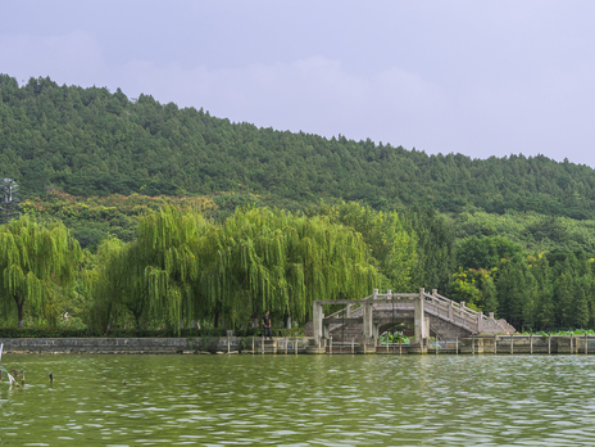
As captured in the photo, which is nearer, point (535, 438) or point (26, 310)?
point (535, 438)

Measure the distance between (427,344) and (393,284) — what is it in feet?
70.2

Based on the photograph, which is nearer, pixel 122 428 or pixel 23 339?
pixel 122 428

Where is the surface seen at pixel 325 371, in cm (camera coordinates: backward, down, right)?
(-3241, 525, 98)

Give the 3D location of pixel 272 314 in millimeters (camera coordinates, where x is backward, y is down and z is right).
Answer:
(-50140, 4936, -1328)

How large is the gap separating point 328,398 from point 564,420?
6.63m

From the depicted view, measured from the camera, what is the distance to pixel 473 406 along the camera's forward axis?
18866 millimetres

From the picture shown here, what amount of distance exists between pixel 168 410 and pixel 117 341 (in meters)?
31.1

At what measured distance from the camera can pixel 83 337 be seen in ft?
164

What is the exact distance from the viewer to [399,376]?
29385mm

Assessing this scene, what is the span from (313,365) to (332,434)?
75.2 feet

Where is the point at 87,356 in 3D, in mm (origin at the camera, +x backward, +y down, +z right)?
(-45411, 6483, -10104)

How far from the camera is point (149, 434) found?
14.6 metres

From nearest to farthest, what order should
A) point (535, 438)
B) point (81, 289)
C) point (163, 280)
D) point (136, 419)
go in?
point (535, 438) → point (136, 419) → point (163, 280) → point (81, 289)

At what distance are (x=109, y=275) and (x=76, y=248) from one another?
2.57 meters

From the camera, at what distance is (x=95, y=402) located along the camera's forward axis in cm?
2044

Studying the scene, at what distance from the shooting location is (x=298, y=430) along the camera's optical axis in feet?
49.0

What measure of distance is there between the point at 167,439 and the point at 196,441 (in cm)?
48

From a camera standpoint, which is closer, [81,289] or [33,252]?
[33,252]

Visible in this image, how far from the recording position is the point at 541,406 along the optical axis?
1859 centimetres

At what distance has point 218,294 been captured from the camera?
46.8 meters

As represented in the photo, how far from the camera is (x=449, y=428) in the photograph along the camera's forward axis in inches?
591

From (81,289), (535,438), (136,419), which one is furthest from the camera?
(81,289)
